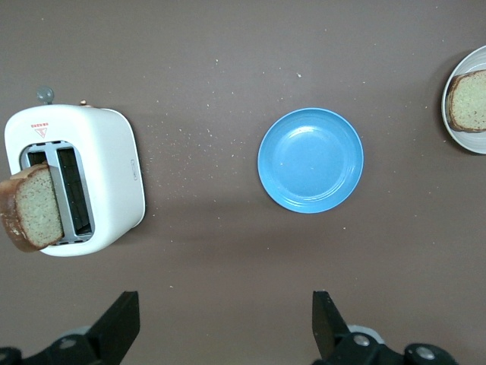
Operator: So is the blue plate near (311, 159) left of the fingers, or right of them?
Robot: Right for the blue plate near (311, 159).
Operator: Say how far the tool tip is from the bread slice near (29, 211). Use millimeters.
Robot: About 335 millimeters from the bread slice near (29, 211).
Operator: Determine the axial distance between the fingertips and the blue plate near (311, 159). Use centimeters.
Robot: 41.1 centimeters ahead.
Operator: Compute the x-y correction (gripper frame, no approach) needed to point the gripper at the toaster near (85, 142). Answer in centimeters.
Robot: It's 21.3 centimeters left and 10.0 centimeters up in the gripper's frame.
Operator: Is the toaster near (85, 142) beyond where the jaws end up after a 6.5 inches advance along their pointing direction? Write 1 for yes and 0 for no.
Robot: 1
